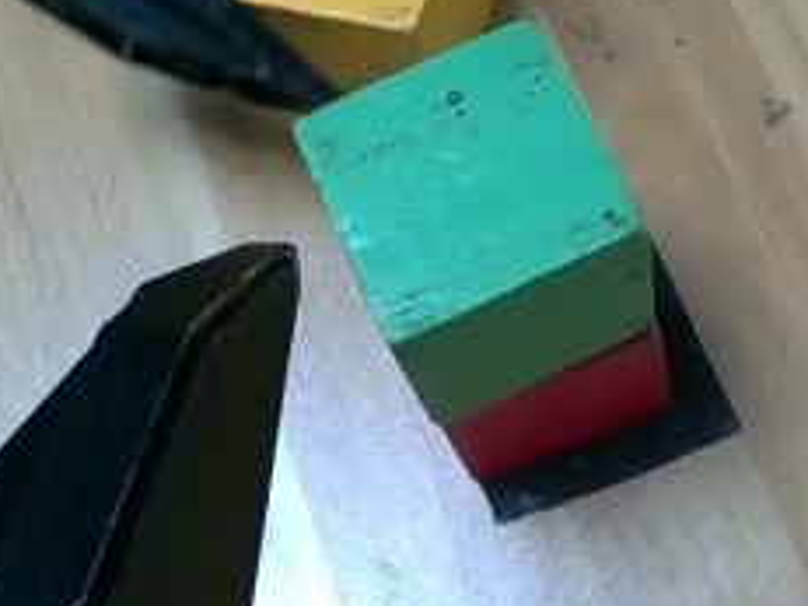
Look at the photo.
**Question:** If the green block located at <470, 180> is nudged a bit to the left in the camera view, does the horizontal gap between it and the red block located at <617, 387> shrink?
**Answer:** no

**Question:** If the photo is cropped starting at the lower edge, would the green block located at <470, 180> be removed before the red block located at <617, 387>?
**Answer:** no

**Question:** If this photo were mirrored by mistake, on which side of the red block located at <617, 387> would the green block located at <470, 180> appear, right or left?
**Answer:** right

